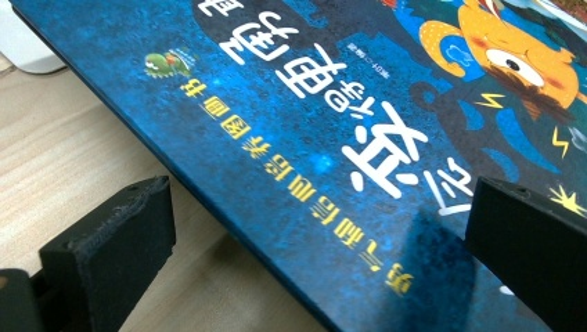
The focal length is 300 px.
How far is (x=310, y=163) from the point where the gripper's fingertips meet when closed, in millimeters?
24

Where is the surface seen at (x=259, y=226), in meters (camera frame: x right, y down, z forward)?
(-0.009, 0.016, 0.078)

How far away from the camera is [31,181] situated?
11.3 centimetres

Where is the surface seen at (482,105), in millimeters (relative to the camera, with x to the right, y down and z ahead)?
(84, -27, 133)

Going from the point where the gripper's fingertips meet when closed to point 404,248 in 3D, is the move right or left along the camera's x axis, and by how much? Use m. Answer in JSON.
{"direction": "right", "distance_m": 0.022}

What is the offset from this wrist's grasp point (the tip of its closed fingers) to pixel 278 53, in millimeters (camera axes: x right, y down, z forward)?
(-15, -50, 1)

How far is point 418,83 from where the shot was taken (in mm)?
129

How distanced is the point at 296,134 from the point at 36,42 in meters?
0.14

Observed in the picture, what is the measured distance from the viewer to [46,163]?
0.385 ft

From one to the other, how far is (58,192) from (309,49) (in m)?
0.11

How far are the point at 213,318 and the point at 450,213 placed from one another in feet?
0.29

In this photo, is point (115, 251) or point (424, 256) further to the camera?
point (424, 256)

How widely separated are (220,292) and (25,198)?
80 mm

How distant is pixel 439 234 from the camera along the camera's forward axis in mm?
89

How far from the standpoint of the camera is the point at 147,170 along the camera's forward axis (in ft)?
0.42

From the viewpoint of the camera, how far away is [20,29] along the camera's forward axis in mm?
138

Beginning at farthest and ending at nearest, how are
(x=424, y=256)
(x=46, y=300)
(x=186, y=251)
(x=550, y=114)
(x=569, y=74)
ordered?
(x=569, y=74) → (x=550, y=114) → (x=186, y=251) → (x=424, y=256) → (x=46, y=300)

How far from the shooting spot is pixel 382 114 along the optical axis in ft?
0.36

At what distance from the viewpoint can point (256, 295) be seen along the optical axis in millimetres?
117

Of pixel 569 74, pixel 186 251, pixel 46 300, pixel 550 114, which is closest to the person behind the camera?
pixel 46 300

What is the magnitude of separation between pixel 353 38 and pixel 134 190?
112 mm

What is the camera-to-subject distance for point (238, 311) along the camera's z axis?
0.11m

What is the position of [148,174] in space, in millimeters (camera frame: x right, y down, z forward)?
(-61, 4, 126)

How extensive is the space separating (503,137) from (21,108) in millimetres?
200

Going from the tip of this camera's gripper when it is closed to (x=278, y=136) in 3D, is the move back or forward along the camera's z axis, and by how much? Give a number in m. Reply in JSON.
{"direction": "back", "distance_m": 0.020}

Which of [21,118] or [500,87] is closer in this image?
[21,118]

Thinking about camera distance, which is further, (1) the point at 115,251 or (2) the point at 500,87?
(2) the point at 500,87
